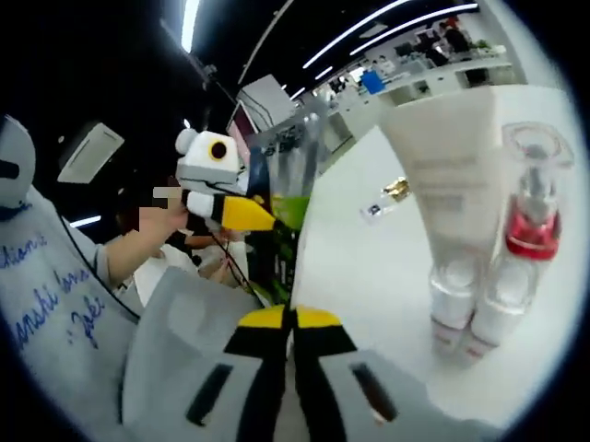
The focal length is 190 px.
camera range gap pixel column 248, row 92 over the tube at column 452, row 185:
3.74 m
pixel column 385, row 71 depth estimate:
3.35 m
distance from pixel column 248, row 92 to the tube at column 452, row 185:
4.93 m
farther from camera (pixel column 341, row 241 vs pixel column 357, row 281):
pixel column 341, row 241
pixel column 359, row 254 to pixel column 341, row 241 dist:
0.05 m
